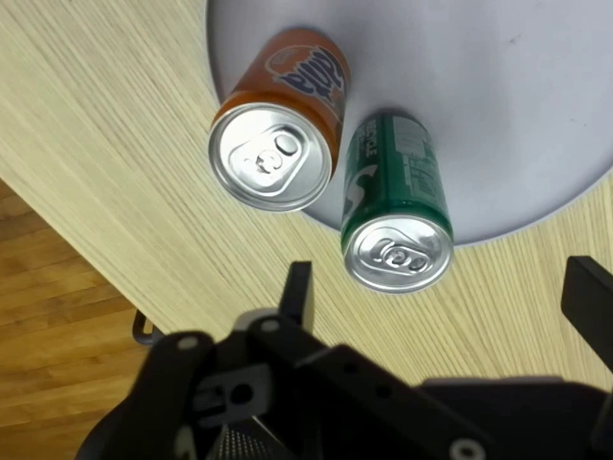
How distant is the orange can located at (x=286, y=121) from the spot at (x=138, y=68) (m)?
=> 0.150 metres
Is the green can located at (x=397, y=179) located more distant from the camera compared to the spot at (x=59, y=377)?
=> Nope
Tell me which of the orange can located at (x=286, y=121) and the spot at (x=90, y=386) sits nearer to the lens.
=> The orange can located at (x=286, y=121)
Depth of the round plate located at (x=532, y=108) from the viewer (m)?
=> 0.276 metres
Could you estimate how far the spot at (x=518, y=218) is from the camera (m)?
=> 0.315 metres
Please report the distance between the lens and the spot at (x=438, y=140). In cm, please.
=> 29.5 centimetres
